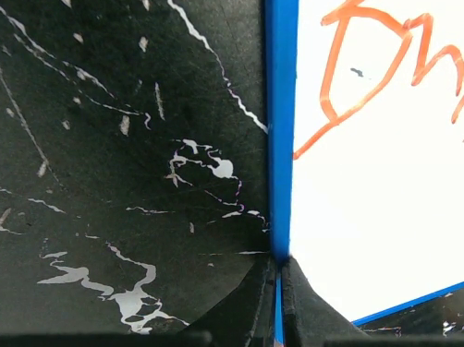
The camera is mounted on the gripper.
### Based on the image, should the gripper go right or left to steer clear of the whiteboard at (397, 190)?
left

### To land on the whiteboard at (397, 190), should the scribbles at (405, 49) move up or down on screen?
down

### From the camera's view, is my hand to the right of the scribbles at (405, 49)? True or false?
false

